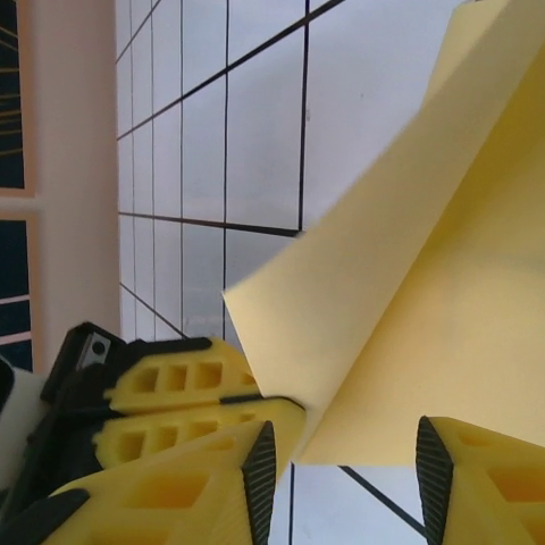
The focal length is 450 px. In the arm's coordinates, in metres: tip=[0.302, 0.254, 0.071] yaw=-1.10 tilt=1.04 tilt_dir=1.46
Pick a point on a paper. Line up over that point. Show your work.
Paper: at (506, 260)
Going straight down, the gripper lands at: (518, 399)
Gap right in the picture ≈ -0.001 m
Gap up in the picture ≈ 0.038 m
Picture right, in the arm's axes = (cos(yaw), sin(yaw)) = (cos(-1.10), sin(-1.10)) = (0.454, -0.891)
Picture up, in the arm's axes = (-sin(yaw), cos(yaw)) = (0.891, 0.454)
Move = gap right · picture right + gap up · picture up = -0.001 · (0.454, -0.891) + 0.038 · (0.891, 0.454) = (0.033, 0.018) m
New position = tip + move = (0.302, 0.254) + (0.033, 0.018) = (0.335, 0.272) m
Distance to move = √(0.033² + 0.018²) = 0.038 m
Lined up to begin with (within 0.02 m)? 0.038 ≥ 0.02, so no
